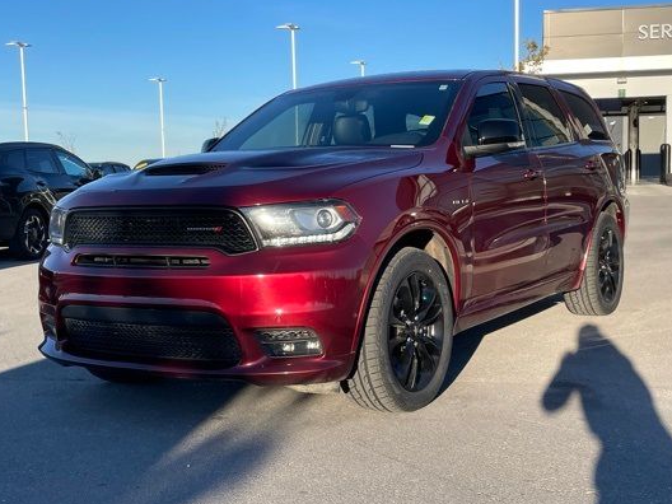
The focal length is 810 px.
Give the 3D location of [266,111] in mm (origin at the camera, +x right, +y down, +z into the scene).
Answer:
(-514, -1042, 6036)

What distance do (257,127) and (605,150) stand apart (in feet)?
9.97

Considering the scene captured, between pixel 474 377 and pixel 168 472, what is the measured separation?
219cm

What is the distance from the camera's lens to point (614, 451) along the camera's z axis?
3755 mm

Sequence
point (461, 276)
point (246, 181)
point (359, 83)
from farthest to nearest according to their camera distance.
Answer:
point (359, 83)
point (461, 276)
point (246, 181)

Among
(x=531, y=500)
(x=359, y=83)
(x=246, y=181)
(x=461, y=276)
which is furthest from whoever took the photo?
(x=359, y=83)

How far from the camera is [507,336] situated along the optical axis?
6182mm

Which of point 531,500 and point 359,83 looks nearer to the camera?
point 531,500

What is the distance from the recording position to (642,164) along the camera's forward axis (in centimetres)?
3557

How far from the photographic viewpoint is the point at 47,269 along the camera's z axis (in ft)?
14.3

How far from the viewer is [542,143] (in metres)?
5.91

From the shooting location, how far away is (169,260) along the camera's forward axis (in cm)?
384

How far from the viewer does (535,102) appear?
20.1 ft

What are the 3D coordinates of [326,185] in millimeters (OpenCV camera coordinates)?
(-46, -318, 3866)

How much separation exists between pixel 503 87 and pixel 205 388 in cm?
288

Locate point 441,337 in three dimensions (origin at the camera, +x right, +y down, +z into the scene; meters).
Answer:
(0.58, 0.48, 4.48)

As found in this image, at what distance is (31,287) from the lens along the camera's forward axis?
31.0 feet

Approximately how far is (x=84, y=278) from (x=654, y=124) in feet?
115

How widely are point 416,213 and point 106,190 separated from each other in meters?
1.62

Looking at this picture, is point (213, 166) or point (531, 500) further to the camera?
point (213, 166)

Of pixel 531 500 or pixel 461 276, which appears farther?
pixel 461 276

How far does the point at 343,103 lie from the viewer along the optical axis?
18.2 feet

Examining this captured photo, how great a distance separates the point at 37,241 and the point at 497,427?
390 inches
